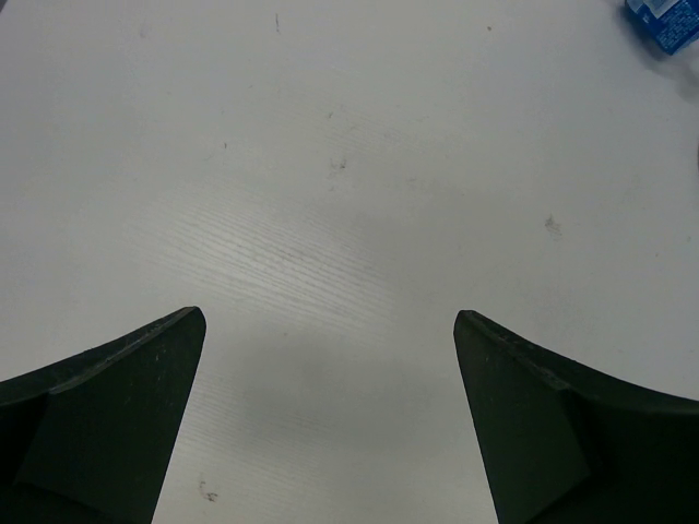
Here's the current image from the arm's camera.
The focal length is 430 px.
whats the distance to the blue-label bottle at pixel 664,22 from the gripper fingers
Use inches. Round it. It measures 17 inches.
